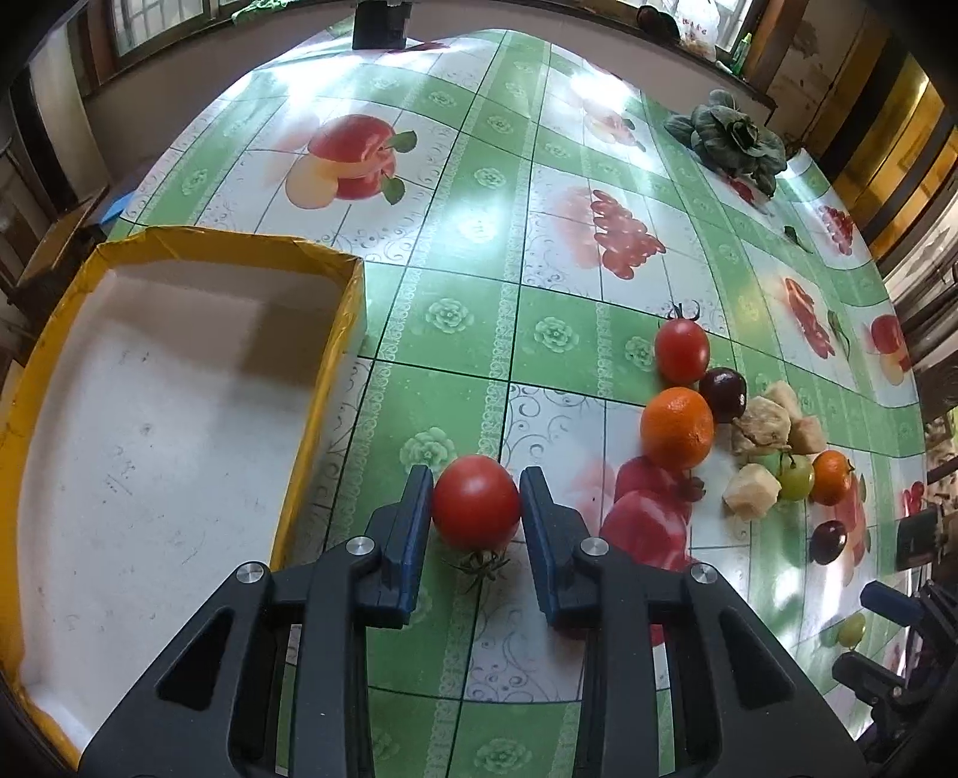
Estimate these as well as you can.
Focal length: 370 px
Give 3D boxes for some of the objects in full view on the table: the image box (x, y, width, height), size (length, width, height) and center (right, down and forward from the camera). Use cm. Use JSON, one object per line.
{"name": "orange fruit", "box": [639, 387, 76, 85], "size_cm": [3.3, 3.0, 3.0], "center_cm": [8.4, 2.0, 14.6]}

